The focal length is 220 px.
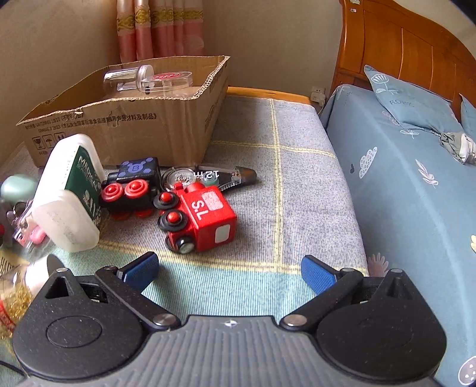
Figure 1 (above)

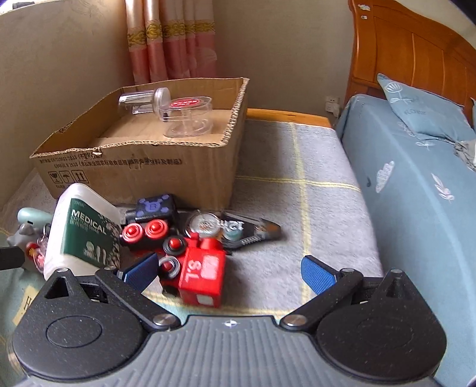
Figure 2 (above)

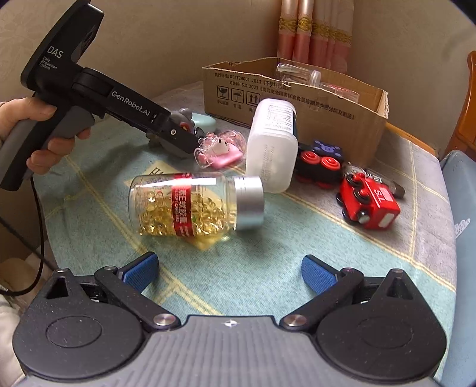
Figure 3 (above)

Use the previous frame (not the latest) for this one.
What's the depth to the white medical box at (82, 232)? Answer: About 0.138 metres.
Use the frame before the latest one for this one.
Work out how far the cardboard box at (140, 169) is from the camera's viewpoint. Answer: About 0.189 metres.
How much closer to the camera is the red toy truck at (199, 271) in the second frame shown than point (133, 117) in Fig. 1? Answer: 0.025 metres.
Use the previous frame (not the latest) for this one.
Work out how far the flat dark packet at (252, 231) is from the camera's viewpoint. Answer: About 0.194 metres.
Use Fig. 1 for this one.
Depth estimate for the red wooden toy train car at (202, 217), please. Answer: About 0.145 metres.
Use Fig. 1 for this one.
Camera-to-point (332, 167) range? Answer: About 0.233 metres.
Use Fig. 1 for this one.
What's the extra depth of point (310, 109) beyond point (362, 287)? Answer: About 0.265 metres.
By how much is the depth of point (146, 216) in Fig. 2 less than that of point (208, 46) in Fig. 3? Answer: 0.271 metres.
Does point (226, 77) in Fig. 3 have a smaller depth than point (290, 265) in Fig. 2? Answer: No.
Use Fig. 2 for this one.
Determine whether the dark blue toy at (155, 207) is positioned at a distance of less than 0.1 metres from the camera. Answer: No.
